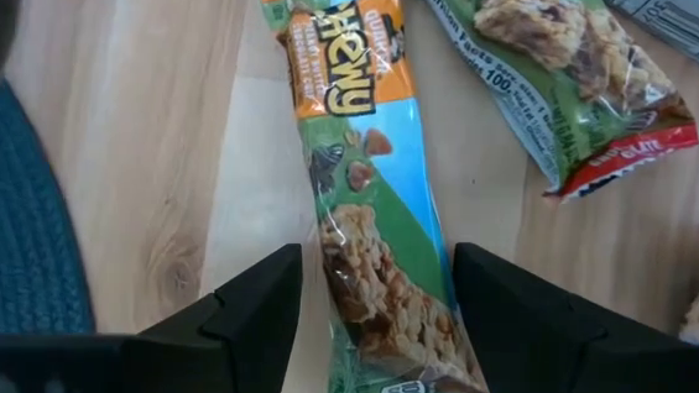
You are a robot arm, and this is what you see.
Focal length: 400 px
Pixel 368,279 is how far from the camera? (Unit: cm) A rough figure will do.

around 9 centimetres

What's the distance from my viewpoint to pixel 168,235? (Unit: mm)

around 119 millimetres

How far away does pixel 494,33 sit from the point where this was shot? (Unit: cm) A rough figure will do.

around 9 centimetres

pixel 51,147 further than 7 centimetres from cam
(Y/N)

Y

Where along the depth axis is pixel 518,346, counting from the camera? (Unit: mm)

around 74 millimetres

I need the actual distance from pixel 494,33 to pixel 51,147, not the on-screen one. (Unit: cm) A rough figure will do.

around 13 centimetres

